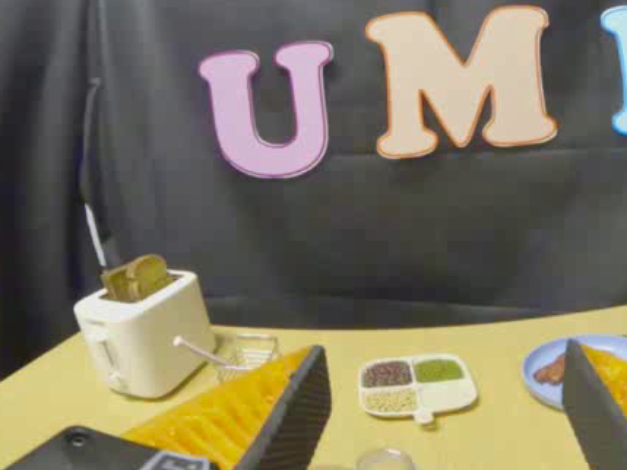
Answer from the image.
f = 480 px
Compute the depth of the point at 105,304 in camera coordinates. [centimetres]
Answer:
66.0 centimetres.
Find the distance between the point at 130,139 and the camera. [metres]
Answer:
1.137 metres.
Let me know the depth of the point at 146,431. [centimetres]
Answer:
10.7 centimetres.
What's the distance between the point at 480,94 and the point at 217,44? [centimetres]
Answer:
61.1 centimetres.
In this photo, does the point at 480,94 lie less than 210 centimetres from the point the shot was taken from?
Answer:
Yes.
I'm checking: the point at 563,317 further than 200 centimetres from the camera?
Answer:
No.
